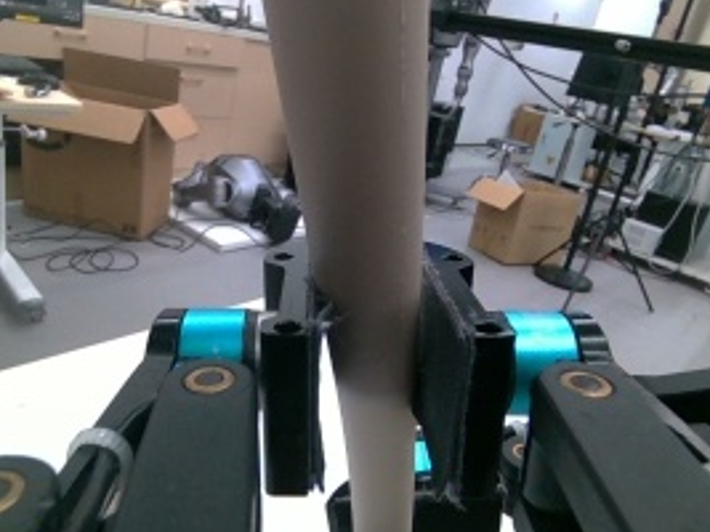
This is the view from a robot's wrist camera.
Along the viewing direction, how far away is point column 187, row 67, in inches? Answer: 110.1
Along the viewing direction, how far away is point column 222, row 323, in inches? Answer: 3.5
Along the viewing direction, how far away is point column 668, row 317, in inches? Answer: 105.6
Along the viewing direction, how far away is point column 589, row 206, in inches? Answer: 120.5
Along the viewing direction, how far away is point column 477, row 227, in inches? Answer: 119.3
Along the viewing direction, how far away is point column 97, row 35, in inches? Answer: 94.8
